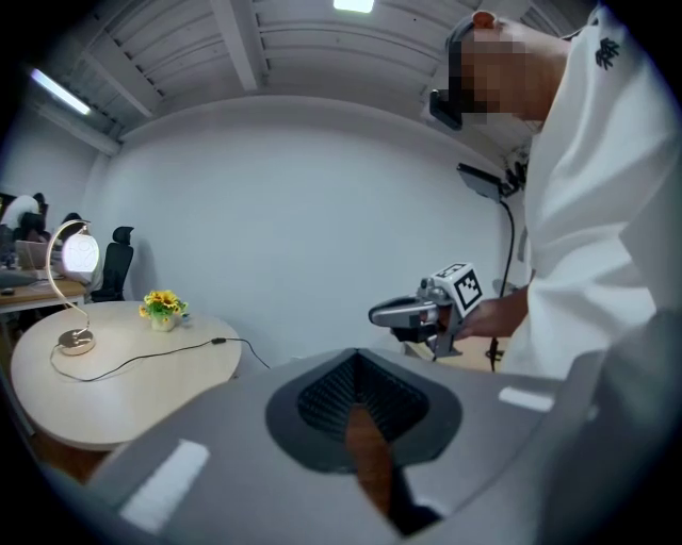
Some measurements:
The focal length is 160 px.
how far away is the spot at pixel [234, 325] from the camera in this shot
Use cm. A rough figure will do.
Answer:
108
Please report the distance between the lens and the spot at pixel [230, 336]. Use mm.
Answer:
625
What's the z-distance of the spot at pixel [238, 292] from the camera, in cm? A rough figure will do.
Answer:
108
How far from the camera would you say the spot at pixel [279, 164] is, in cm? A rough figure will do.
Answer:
107
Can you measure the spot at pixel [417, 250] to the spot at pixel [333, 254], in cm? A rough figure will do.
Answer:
67
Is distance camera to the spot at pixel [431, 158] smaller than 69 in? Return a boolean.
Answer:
true
